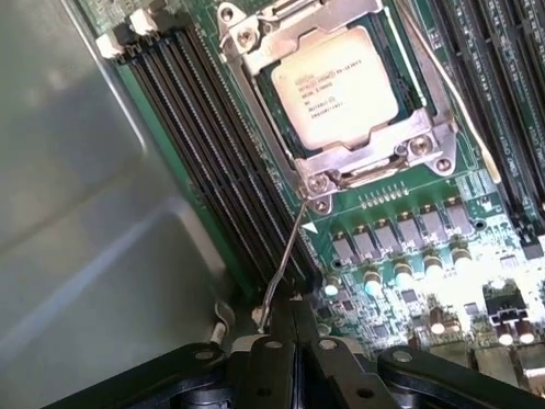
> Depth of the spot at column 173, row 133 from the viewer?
~20.0cm
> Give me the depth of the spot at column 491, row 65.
~15.8cm
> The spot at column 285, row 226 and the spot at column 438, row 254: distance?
~7.0cm
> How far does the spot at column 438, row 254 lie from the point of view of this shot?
~19.8cm
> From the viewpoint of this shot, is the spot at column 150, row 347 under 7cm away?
no
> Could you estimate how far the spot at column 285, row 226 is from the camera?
~20.9cm
